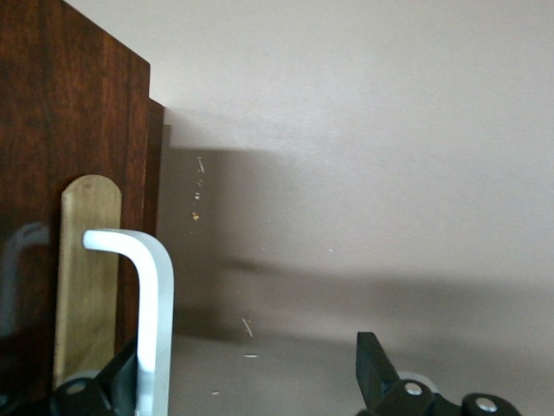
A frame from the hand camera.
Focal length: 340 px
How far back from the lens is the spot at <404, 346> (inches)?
10.1
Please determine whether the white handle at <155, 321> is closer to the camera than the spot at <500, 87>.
yes
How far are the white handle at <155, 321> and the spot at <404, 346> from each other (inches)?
8.1
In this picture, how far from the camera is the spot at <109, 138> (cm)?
15.7
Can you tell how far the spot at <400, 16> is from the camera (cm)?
25.4
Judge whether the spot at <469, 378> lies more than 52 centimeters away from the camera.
no
